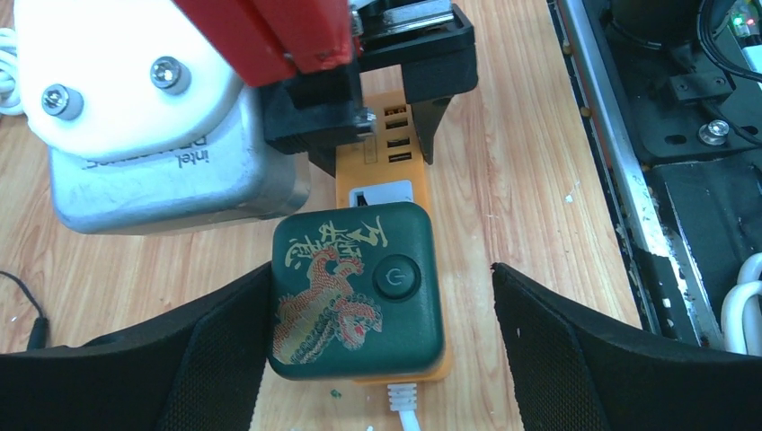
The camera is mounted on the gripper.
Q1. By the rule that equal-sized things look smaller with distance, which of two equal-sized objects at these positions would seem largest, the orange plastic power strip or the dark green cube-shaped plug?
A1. the dark green cube-shaped plug

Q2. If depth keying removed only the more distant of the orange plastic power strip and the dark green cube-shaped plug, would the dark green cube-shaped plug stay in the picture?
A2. yes

